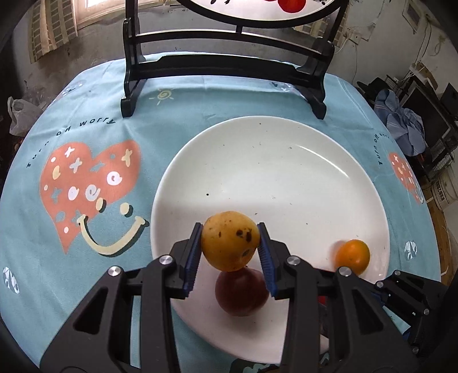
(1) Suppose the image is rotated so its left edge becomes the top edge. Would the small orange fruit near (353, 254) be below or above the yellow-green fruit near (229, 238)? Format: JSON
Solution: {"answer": "below"}
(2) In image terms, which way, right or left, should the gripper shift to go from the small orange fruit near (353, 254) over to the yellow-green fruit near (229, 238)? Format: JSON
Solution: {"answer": "left"}
